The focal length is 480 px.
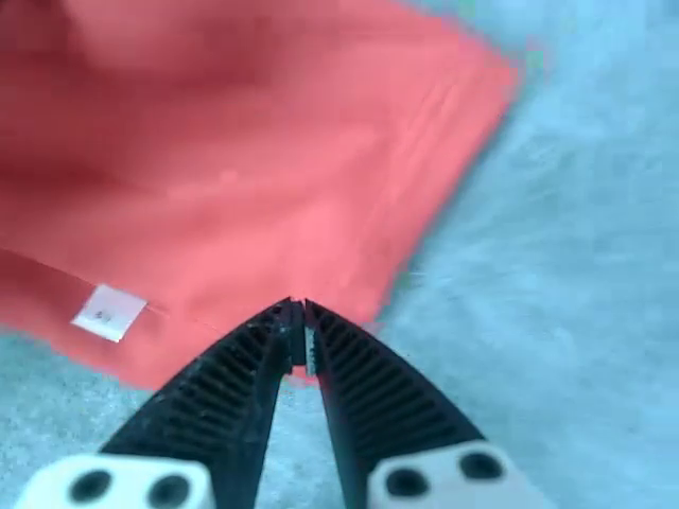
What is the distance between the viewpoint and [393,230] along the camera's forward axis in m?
0.183

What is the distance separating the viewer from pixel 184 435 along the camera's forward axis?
8.6 centimetres

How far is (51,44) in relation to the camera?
0.162 meters

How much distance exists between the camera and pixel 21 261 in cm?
19.1

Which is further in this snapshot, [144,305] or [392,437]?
[144,305]

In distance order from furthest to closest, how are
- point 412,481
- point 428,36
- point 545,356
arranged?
point 545,356, point 428,36, point 412,481

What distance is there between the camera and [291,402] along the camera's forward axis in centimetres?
21.2

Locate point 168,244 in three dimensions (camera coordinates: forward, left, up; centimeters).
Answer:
(18.5, 6.3, 0.2)

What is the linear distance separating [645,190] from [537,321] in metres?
0.063

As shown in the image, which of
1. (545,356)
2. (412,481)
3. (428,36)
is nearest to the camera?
(412,481)

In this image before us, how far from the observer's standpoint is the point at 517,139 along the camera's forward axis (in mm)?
171

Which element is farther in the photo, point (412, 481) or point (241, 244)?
point (241, 244)

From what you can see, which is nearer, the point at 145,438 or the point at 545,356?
the point at 145,438

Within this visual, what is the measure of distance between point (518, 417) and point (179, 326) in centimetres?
15.2

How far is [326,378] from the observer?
107 millimetres

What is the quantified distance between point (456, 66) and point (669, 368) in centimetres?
15.9

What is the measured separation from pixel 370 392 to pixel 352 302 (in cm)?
9.6

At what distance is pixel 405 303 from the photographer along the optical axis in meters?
0.194

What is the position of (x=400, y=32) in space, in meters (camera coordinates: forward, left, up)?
(0.159, -0.022, 0.071)

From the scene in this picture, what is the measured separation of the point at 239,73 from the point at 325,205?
5.5 centimetres

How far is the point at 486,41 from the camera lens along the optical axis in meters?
0.159

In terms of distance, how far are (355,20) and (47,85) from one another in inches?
4.29

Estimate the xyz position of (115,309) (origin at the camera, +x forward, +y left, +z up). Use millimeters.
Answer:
(196, 88, -24)
